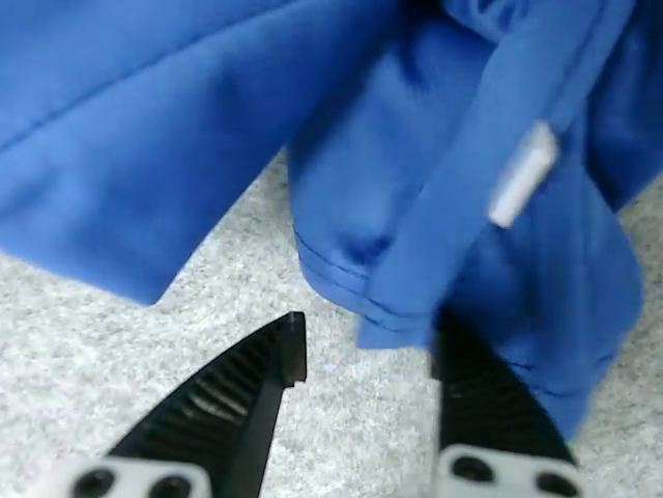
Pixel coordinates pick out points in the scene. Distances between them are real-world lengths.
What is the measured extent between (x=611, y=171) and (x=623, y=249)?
22 millimetres

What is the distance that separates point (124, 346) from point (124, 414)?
3.4cm

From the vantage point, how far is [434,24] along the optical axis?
106 millimetres

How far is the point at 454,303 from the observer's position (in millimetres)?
137

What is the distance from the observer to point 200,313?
151 mm

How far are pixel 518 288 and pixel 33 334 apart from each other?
0.501ft

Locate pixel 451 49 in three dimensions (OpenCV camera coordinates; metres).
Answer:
(0.029, -0.044, 0.107)

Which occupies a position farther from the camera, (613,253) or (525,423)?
(613,253)

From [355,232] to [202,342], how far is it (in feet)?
0.223

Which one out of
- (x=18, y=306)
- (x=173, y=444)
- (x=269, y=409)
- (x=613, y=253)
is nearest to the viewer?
(x=173, y=444)

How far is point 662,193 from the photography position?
0.130m

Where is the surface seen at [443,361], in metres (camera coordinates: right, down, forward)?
(0.027, 0.026, 0.104)

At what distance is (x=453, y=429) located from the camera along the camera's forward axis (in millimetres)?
83

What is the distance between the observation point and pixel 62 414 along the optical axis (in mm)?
174

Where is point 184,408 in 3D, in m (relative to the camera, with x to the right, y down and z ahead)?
(-0.026, 0.032, 0.092)

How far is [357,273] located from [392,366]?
46mm

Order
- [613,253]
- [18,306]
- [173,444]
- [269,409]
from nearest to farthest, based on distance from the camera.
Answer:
[173,444] → [269,409] → [613,253] → [18,306]

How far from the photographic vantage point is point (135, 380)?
6.52 inches

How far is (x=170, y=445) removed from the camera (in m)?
0.082

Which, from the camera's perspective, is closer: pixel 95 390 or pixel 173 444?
pixel 173 444

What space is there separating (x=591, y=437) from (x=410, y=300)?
10.6cm

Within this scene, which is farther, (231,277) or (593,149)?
(231,277)

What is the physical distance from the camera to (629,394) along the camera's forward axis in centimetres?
16.6
